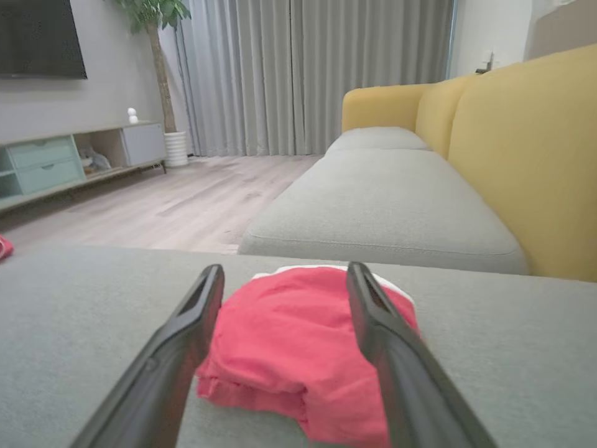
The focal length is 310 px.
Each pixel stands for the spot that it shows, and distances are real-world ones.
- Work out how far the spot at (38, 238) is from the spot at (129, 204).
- Measured in 3D, the distance from the spot at (38, 238) to the spot at (129, 204) is 2.0 feet.
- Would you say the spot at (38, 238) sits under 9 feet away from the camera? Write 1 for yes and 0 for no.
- 1
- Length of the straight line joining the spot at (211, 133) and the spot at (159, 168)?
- The straight-line distance between the spot at (211, 133) and the spot at (159, 168) is 2.9 feet.
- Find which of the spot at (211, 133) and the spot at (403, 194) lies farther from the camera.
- Of the two, the spot at (211, 133) and the spot at (403, 194), the farther is the spot at (211, 133).
